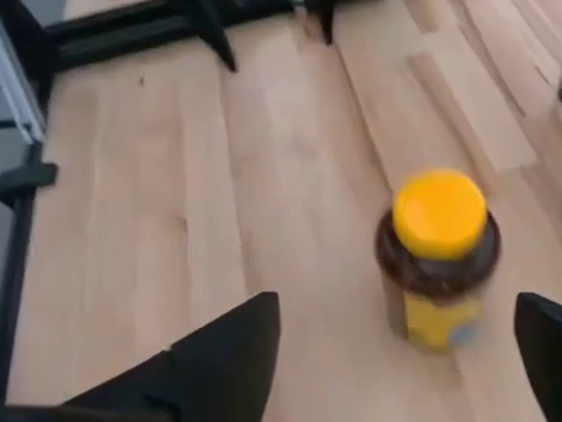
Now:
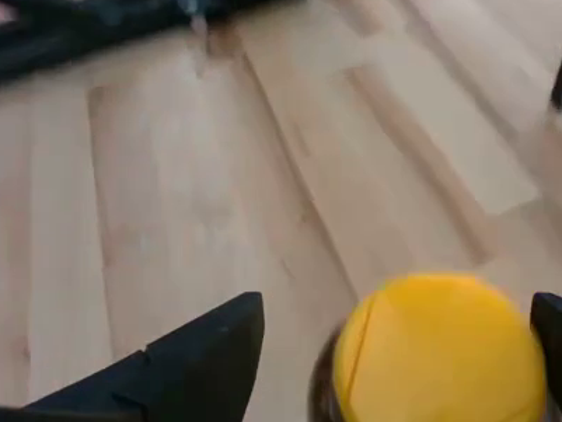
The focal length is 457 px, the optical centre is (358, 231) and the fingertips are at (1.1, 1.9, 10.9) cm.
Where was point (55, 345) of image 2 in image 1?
[202, 224]
